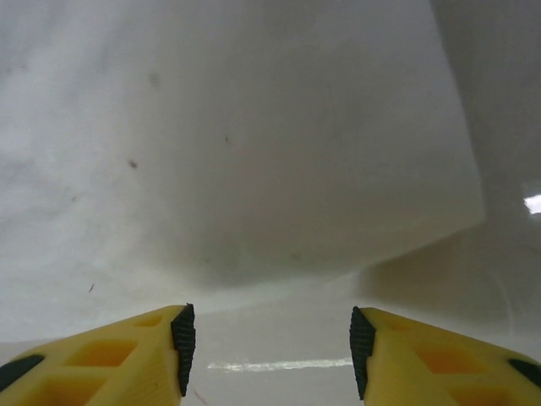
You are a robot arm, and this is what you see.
to reach the white cloth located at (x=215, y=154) do the jaws go right? -> Nope.
How deep is the white cloth relative to the fingertips, in the gripper's pointing direction? (in mm) -> 24 mm.
